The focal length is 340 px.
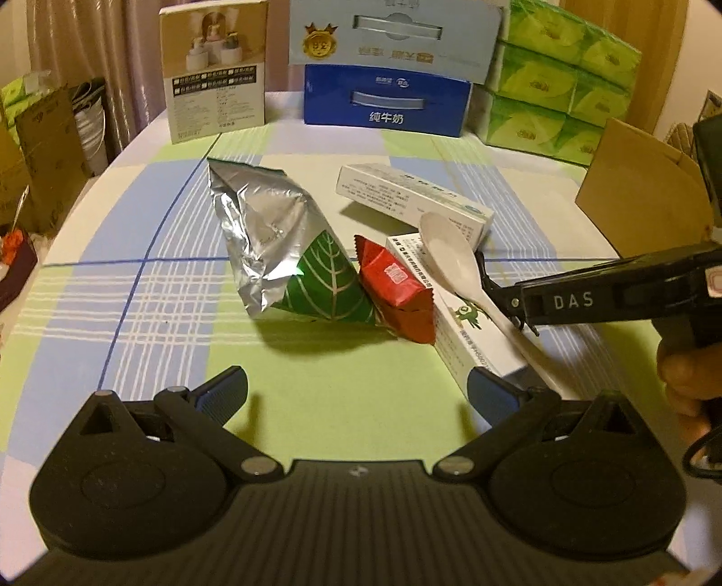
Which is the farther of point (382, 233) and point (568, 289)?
point (382, 233)

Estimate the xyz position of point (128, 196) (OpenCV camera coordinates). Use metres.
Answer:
(-0.240, -0.097, 0.283)

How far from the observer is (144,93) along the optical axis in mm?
1017

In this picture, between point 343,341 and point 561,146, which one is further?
point 561,146

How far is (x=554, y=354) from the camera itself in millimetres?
204

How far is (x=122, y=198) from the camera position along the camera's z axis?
11.04 inches

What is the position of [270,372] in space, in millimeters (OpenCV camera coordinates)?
(-49, 47, 181)

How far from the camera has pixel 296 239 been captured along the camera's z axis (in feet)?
0.623

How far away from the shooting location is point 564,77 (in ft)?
1.154

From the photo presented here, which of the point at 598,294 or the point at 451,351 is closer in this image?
the point at 598,294

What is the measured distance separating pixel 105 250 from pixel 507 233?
1.199ft

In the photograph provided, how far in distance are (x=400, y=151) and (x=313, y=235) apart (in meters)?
0.248

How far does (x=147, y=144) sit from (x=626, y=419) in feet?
1.718

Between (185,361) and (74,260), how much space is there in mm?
169

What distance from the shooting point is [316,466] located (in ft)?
0.199

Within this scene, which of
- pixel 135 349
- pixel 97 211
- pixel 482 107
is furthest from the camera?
pixel 482 107

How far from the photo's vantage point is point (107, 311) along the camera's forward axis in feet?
0.627

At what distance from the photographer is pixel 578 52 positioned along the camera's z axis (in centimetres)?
31.9

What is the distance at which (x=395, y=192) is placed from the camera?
243mm

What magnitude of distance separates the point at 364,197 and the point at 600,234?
11.50 inches

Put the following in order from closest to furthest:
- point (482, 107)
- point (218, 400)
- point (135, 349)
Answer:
point (218, 400) → point (135, 349) → point (482, 107)

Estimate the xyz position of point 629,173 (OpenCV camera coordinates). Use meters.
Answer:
(0.294, -0.126, 0.262)

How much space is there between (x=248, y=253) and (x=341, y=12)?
1.082 ft
